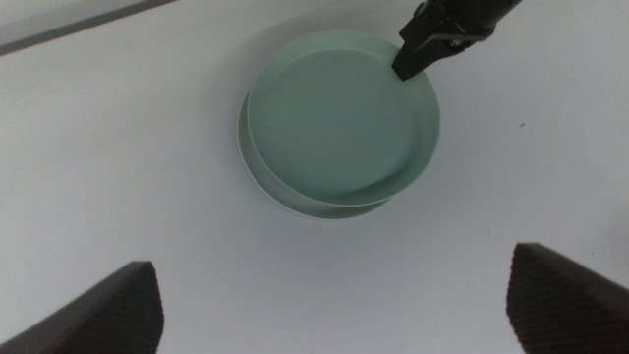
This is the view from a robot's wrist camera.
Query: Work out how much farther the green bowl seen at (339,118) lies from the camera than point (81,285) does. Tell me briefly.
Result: Roughly 4.0 inches.
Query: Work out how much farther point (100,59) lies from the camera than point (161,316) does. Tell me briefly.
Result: Roughly 13.5 inches.
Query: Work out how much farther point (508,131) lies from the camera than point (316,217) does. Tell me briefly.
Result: Roughly 3.4 inches.
